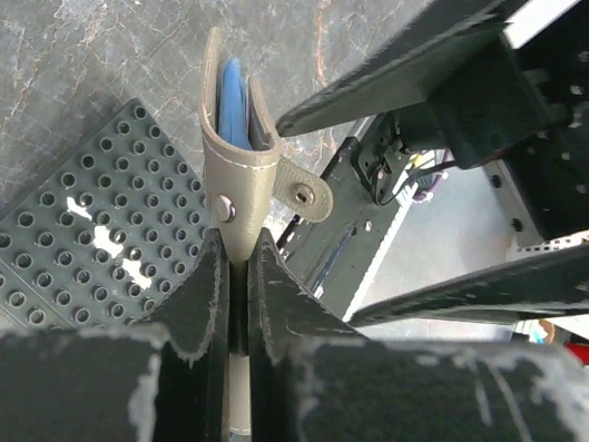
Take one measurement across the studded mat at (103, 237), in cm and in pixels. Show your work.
Actual size ~ 14.2 cm
Edges: (13, 317), (189, 163)
Size in the image = sqrt((189 - 13)**2 + (317 - 163)**2) = 234 px
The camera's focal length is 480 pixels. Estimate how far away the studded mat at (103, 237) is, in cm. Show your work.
Distance = focal length * actual size / size in the image = 480 * 14.2 / 234 = 29.1 cm
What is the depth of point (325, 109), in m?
0.19
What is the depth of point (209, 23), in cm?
37.9
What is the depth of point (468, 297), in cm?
15.6
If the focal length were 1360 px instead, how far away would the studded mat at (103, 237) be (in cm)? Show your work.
Distance = focal length * actual size / size in the image = 1360 * 14.2 / 234 = 82.5 cm
